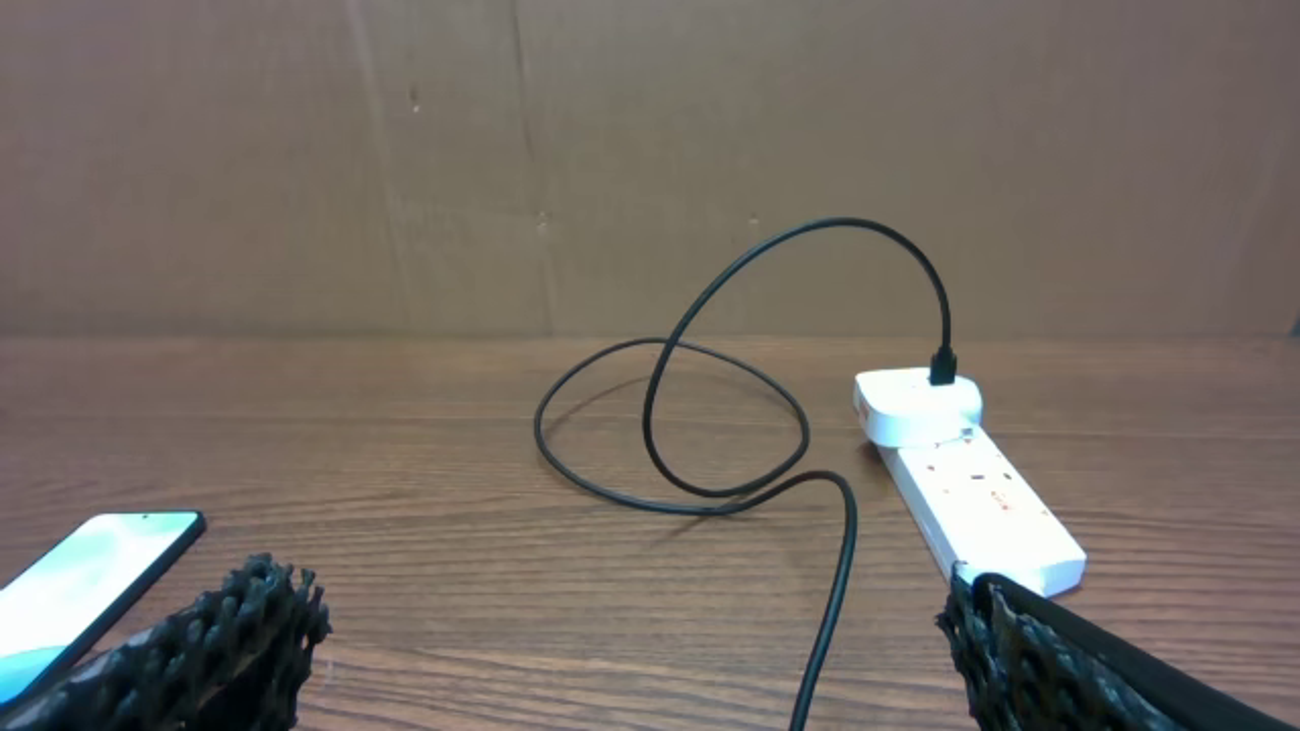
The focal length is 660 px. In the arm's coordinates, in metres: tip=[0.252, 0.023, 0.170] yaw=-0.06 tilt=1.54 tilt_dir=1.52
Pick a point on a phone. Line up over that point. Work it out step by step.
Phone: at (74, 591)
Where the gripper would land: below the image
Error right in the image ~ -0.317 m
Error up in the image ~ 0.185 m
Image right, in the arm's axes = (cos(yaw), sin(yaw)) = (cos(-0.06), sin(-0.06)) = (0.998, -0.060)
Image up, in the arm's axes = (-sin(yaw), cos(yaw)) = (0.060, 0.998)
Move = error right * image right + error up * image up = -0.317 * (0.998, -0.060) + 0.185 * (0.060, 0.998) = (-0.305, 0.204) m
New position = tip + move = (0.252, 0.023) + (-0.305, 0.204) = (-0.053, 0.227) m
Distance to move = sqrt((-0.305)**2 + 0.204**2) = 0.367 m
Lined up before moving (within 0.02 m)? 0.367 >= 0.02, so no
